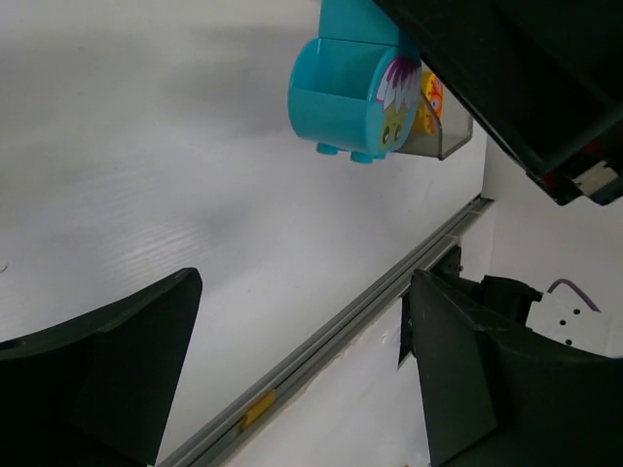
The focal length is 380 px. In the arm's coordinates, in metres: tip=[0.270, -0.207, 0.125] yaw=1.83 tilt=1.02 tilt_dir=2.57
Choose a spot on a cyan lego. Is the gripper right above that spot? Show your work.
Cyan lego: pixel (353, 96)
Where the gripper would land: (149, 231)
Offset right in the image ≈ 0.012 m
Offset up in the image ≈ 0.067 m
Image right, in the arm's axes = (cos(yaw), sin(yaw)) = (cos(1.83), sin(1.83)) = (-0.256, 0.967)
Image up, in the arm's axes = (-sin(yaw), cos(yaw)) = (-0.967, -0.256)
Move = offset right * image right + offset up * image up = 0.012 * (-0.256, 0.967) + 0.067 * (-0.967, -0.256) = (-0.068, -0.006) m
Goal = tip + move = (0.270, -0.207) + (-0.068, -0.006) = (0.202, -0.213) m
Length of the move = sqrt((-0.068)^2 + (-0.006)^2) = 0.068 m
Lined up (within 0.02 m)? 0.068 >= 0.02, so no
